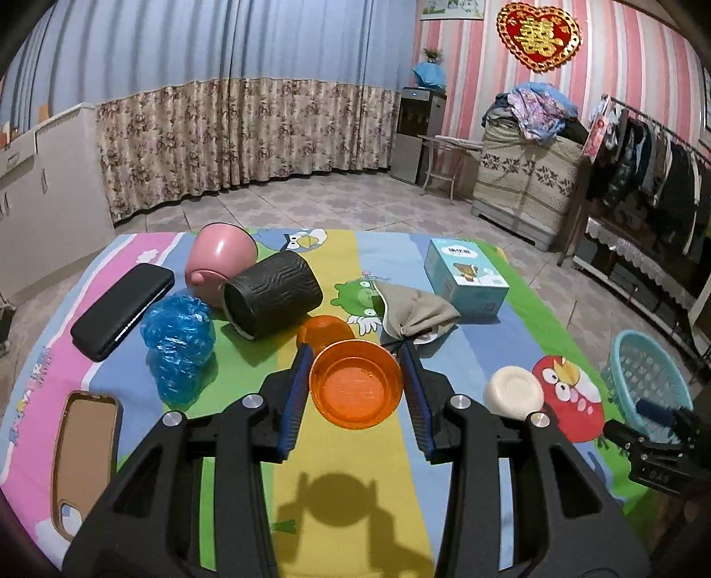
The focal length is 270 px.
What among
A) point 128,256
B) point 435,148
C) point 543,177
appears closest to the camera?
point 128,256

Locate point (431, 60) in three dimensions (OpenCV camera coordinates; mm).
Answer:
(779, -2273, 2038)

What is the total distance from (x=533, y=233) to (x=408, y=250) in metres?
1.83

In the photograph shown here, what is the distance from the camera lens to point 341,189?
2215 mm

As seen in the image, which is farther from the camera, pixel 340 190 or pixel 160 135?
pixel 340 190

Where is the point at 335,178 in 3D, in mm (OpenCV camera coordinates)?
(-188, -994, 2500)

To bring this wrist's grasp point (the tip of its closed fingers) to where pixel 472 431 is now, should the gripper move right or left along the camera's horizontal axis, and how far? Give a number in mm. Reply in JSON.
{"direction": "right", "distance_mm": 30}

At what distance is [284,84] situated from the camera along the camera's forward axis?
1792 mm

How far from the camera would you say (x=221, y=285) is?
0.22m

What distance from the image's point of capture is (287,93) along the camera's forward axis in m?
1.86

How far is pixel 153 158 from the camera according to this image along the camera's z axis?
1.45 m

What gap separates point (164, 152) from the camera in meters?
1.49

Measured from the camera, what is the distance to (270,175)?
7.318 feet

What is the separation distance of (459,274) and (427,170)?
2.52 m

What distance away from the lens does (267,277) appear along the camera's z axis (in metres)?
0.22

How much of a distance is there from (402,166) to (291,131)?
1185mm

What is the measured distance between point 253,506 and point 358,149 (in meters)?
2.90

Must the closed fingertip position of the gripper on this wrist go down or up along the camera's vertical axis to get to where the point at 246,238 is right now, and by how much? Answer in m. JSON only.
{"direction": "up", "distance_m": 0.082}

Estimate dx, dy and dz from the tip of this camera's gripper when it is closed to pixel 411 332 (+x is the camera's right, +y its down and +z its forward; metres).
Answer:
(0.050, 0.010, 0.110)

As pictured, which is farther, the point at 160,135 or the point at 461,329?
the point at 160,135

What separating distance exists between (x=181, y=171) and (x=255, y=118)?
0.72 m

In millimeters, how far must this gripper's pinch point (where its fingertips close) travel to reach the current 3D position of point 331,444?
91

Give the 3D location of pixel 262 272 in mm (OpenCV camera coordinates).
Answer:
(-79, -9, 226)

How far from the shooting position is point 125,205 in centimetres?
145.1

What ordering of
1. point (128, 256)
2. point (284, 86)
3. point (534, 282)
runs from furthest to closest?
1. point (284, 86)
2. point (534, 282)
3. point (128, 256)

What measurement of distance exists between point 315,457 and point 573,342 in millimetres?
336

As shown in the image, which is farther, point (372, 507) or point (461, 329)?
point (461, 329)
